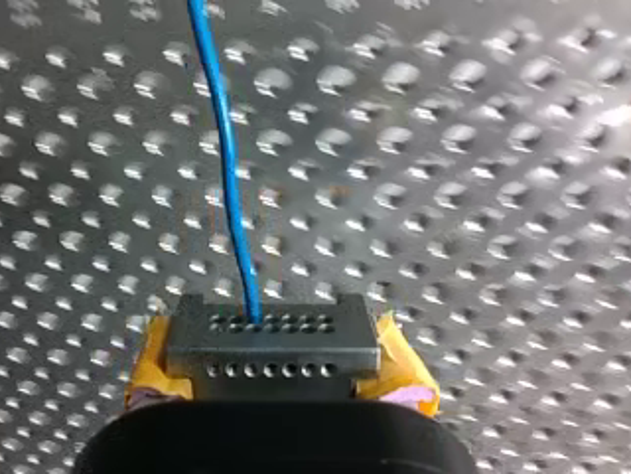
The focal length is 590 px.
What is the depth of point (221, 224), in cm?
22.0
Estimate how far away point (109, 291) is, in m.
0.244
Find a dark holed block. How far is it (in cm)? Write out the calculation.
Position in the image: (296, 356)
Endpoints: (166, 347), (377, 347)
Apparent size = 377 − 166 = 211 px
True size ≈ 4.0 cm
Distance from the camera = focal length × true size ÷ apparent size = 590 × 4.0 ÷ 211 = 11.2 cm
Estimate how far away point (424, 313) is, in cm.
22.8
